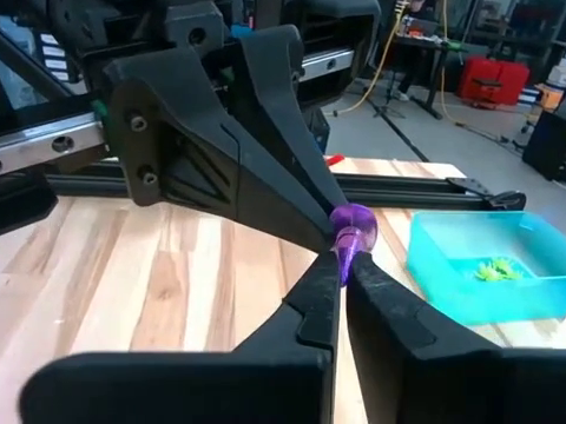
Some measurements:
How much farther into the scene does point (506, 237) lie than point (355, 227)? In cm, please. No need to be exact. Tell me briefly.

The camera's distance to point (506, 237) is greater than its distance to point (355, 227) by 37 cm.

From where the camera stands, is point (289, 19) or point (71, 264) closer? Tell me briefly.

Of point (289, 19) and point (71, 264), the one in front from the camera's view is point (289, 19).

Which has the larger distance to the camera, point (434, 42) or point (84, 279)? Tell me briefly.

Comparing point (434, 42) with point (84, 279), the object at greater depth is point (434, 42).

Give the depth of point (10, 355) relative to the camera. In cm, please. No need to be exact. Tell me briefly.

In this image, the depth of point (10, 355) is roughly 31 cm.

